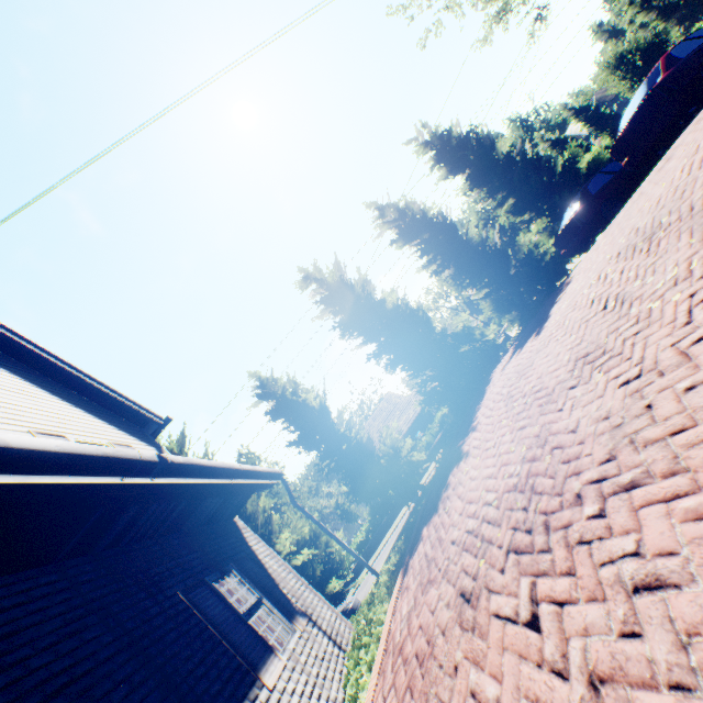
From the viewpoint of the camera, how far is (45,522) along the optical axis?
3217mm

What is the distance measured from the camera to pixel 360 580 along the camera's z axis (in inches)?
521

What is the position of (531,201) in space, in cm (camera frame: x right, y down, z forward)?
(956, -798, 1870)

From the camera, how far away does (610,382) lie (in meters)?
3.26

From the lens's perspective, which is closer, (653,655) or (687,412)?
(653,655)

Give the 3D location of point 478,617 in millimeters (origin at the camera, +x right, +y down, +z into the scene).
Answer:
(1056, 2217, 2926)

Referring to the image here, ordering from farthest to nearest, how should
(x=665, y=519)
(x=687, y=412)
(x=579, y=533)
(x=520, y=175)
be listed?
(x=520, y=175), (x=579, y=533), (x=687, y=412), (x=665, y=519)

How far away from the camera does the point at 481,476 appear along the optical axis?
5156 mm

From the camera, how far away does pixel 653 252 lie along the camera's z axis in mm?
4164

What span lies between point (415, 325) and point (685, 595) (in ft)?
48.9

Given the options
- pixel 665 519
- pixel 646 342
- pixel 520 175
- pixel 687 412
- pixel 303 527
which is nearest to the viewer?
pixel 665 519

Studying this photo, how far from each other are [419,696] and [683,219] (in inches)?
217

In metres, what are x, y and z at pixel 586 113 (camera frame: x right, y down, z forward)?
(29.84, -30.26, 44.72)

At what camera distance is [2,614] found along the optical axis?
286 centimetres

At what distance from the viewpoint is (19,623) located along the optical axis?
2.89 meters

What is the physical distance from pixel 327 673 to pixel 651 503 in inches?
217

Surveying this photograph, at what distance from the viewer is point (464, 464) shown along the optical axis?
6648mm

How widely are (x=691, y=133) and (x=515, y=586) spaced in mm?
7848

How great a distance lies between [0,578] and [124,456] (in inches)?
56.9

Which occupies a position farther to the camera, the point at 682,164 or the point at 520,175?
the point at 520,175

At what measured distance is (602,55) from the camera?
2386cm

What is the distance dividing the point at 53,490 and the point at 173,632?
239cm

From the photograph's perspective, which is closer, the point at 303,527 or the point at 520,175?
the point at 303,527
